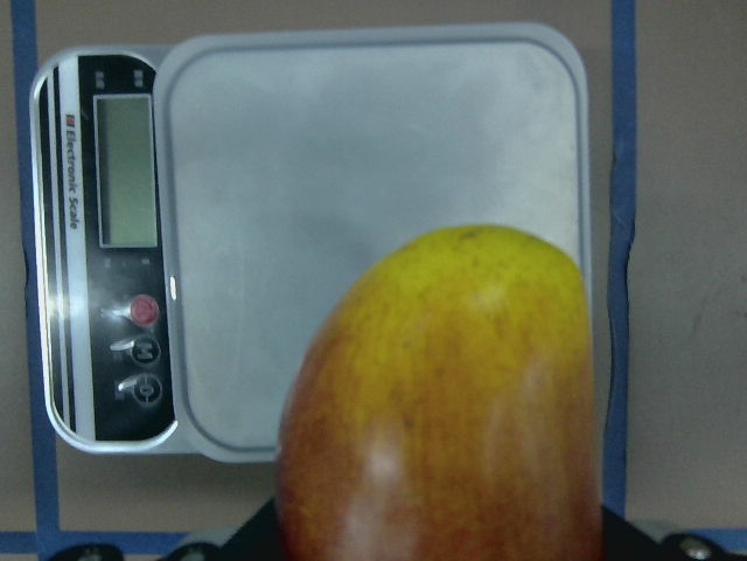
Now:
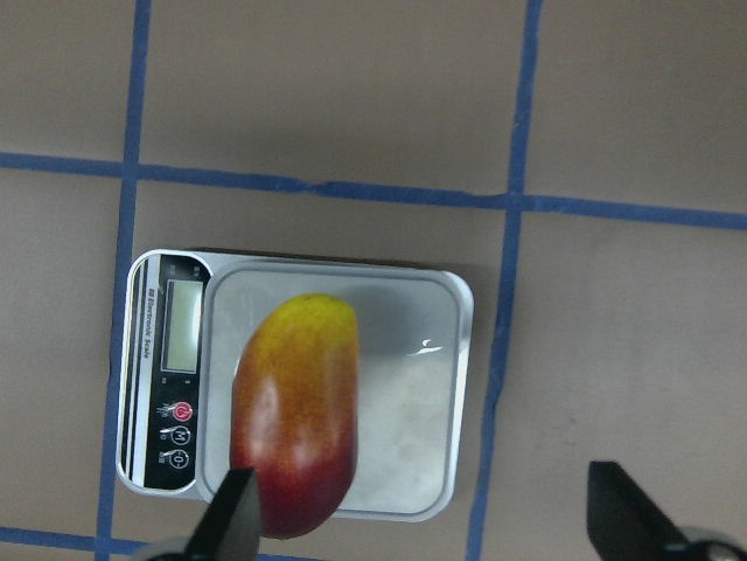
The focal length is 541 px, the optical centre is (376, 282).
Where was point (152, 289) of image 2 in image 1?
[70, 114]
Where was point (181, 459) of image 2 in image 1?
[151, 390]
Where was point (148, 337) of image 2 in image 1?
[74, 194]
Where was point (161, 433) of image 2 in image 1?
[114, 350]
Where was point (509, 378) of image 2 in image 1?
[646, 212]
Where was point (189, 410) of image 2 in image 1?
[154, 308]
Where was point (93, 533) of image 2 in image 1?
[33, 525]
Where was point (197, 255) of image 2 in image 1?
[137, 51]
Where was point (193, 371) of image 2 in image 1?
[152, 242]
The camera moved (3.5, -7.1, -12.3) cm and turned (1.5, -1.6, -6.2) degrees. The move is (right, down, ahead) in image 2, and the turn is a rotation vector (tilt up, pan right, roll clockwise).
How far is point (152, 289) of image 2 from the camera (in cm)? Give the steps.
In image 1: (70, 114)
Lens distortion: small
Corrected for the turn = (70, 114) rotated by (-1.5, 1.6, 6.2) degrees = (111, 101)
Parallax in y = 101 - 289 = -188 px
Pixels from centre = 101 - 282 = -181 px
Depth = (focal length × move down - pixels from centre × move ahead) / parallax = (541 × (-7.1) - (-181) × (-12.3)) / (-188) = (-3841.1 - 2226.3) / (-188) = -6067.4 / (-188) = 32.3 cm
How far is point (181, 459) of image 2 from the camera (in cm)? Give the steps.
In image 1: (151, 390)
Lens distortion: small
Corrected for the turn = (151, 390) rotated by (-1.5, 1.6, 6.2) degrees = (156, 379)
Parallax in y = 379 - 459 = -80 px
Pixels from centre = 379 - 282 = 97 px
Depth = (focal length × move down - pixels from centre × move ahead) / parallax = (541 × (-7.1) - 97 × (-12.3)) / (-80) = (-3841.1 - (-1193.1)) / (-80) = -2648 / (-80) = 33.1 cm
